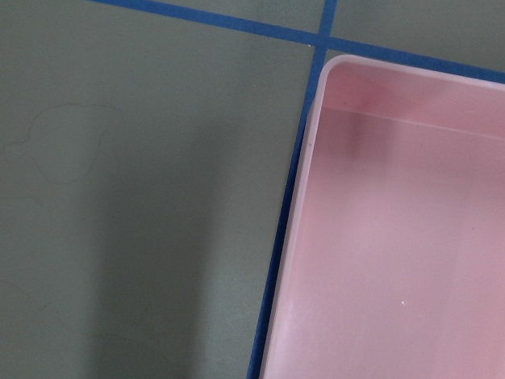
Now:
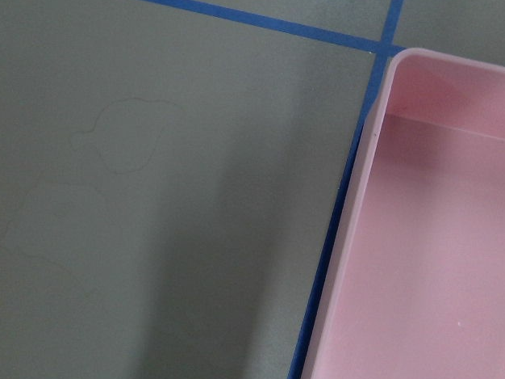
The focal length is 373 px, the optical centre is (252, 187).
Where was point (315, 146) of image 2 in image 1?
[260, 144]
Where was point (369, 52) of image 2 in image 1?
[308, 45]
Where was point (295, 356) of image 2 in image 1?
[254, 347]
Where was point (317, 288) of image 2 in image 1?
[271, 282]
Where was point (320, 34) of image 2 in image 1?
[258, 27]
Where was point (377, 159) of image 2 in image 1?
[320, 153]
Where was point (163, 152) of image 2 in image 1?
[105, 158]
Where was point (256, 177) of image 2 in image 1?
[203, 178]
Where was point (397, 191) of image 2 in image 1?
[341, 183]
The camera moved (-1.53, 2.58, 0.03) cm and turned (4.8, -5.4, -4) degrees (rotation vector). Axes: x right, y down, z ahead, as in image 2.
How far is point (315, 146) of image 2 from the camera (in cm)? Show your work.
Match in image 1: (260, 144)
Lens distortion: small
Without the rotation = (260, 144) rotated by (-4.8, 5.4, 4) degrees = (297, 177)
Shift in y = 177 - 146 = 31 px
Pixels from centre = 177 - 187 = -10 px
Depth = (focal length · move down - pixels from centre · move ahead) / shift = (373 · 2.58 - (-10) · 0.03) / 31 = (962.34 - (-0.3)) / 31 = 962.64 / 31 = 31.1 cm
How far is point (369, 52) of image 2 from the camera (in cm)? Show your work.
Match in image 1: (308, 45)
Lens distortion: small
Without the rotation = (308, 45) rotated by (-4.8, 5.4, 4) degrees = (351, 83)
Shift in y = 83 - 52 = 31 px
Pixels from centre = 83 - 187 = -104 px
Depth = (focal length · move down - pixels from centre · move ahead) / shift = (373 · 2.58 - (-104) · 0.03) / 31 = (962.34 - (-3.12)) / 31 = 965.46 / 31 = 31.1 cm
